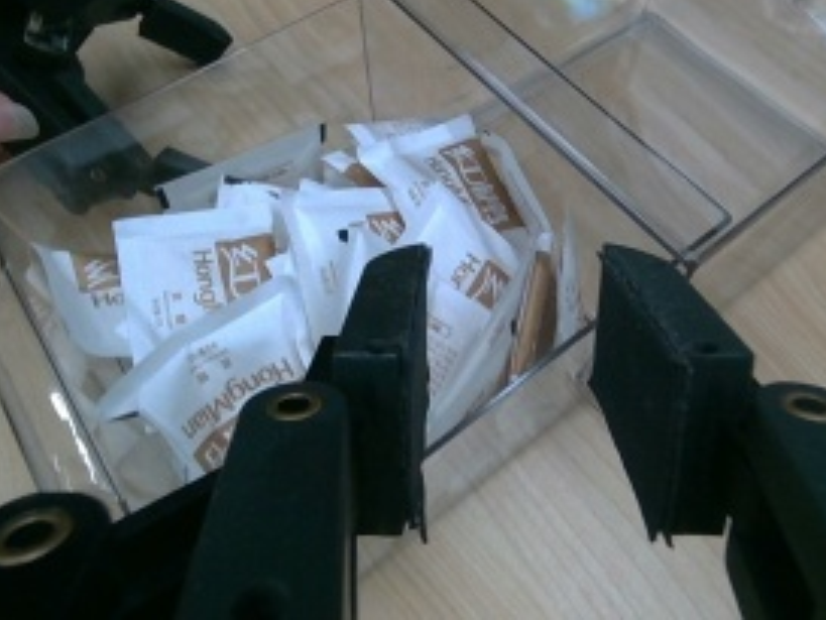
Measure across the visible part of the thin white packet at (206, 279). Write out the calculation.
Physical size ≈ 4.3 cm
Edge pixels: (125, 289), (266, 272)
Apparent size = √((266 - 125)² + (289 - 272)²) = 142 px
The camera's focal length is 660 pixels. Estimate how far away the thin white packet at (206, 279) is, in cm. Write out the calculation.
Distance = focal length · physical size / apparent size = 660 · 4.3 / 142 = 20.0 cm
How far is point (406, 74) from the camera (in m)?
0.243
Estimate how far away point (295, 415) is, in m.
0.069
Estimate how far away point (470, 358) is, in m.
0.189
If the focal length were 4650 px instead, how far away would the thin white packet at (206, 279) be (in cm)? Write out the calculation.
Distance = focal length · physical size / apparent size = 4650 · 4.3 / 142 = 140.8 cm
